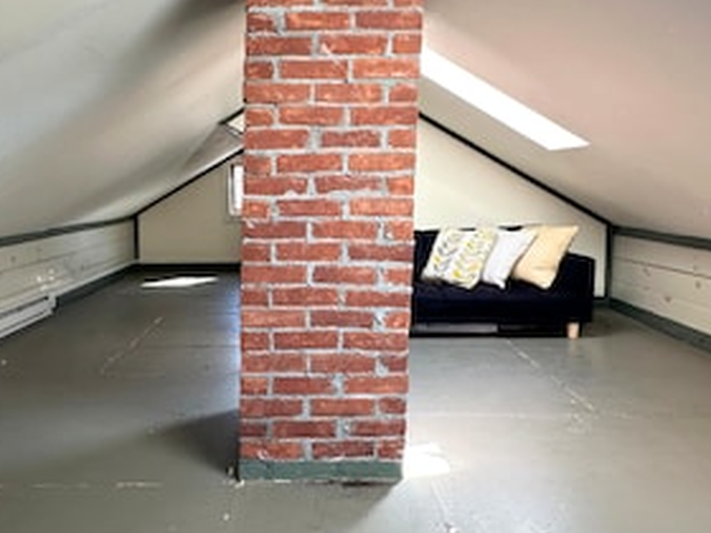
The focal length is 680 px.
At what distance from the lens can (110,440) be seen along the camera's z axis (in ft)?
8.75

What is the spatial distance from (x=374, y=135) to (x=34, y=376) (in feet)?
8.01

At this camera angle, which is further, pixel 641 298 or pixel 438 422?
pixel 641 298

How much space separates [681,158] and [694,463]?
1.45 metres

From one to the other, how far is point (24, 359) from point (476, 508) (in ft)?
9.58

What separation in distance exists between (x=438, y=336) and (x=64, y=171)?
2692 millimetres

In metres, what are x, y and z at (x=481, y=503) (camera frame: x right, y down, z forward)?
(0.39, 0.75, 2.23)

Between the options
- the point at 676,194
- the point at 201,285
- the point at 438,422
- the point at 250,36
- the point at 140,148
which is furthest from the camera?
the point at 201,285

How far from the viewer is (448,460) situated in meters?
2.57

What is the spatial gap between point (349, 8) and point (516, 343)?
2.99 meters

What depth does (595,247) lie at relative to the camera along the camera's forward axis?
20.3 ft

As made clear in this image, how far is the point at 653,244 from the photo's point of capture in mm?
5315

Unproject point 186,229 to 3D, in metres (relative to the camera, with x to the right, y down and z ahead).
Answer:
(-2.10, -0.46, 8.13)

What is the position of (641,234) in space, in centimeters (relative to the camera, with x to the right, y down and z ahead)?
(221, -26, 549)

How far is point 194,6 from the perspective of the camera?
282 centimetres

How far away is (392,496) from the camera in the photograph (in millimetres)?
2267

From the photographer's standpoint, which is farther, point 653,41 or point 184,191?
point 184,191

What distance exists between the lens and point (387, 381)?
7.70 feet

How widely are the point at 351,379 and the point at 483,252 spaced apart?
3.04 metres

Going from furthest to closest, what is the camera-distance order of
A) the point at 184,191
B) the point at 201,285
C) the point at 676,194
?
the point at 184,191 → the point at 201,285 → the point at 676,194

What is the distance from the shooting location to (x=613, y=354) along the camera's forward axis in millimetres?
4385

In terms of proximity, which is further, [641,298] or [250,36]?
[641,298]

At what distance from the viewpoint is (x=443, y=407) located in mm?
3201
